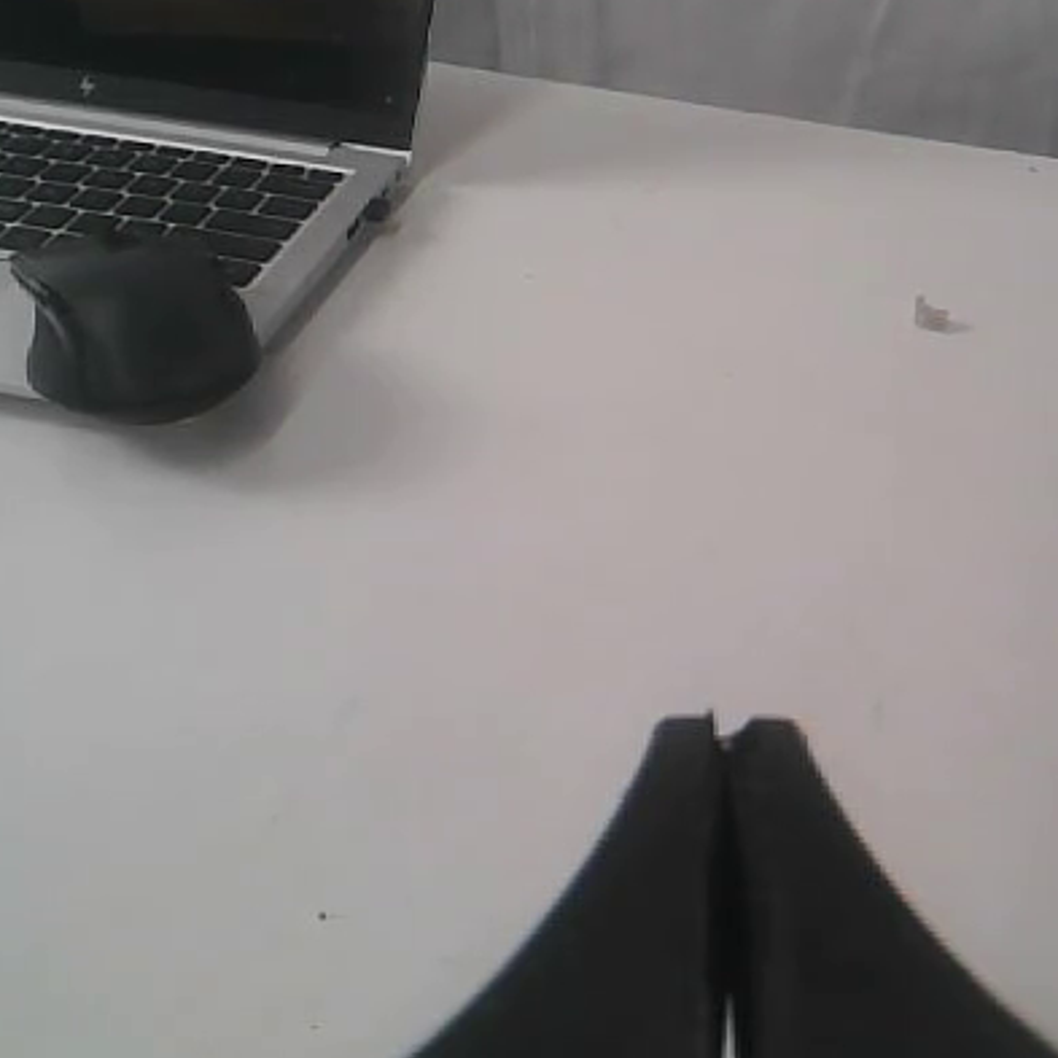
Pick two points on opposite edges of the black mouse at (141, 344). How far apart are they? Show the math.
Real size ~ 5.9 cm
Edges: (125, 240), (153, 421)
Size in pixels = sqrt((153 - 125)**2 + (421 - 240)**2) = 183 px
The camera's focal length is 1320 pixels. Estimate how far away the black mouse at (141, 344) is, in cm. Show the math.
Depth = focal length * real size / size in pixels = 1320 * 5.9 / 183 = 42.6 cm
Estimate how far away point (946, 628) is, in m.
0.392
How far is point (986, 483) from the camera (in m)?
0.451
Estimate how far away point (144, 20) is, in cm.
57.4
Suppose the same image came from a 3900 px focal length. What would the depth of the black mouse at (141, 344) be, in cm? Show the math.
Depth = focal length * real size / size in pixels = 3900 * 5.9 / 183 = 125.7 cm
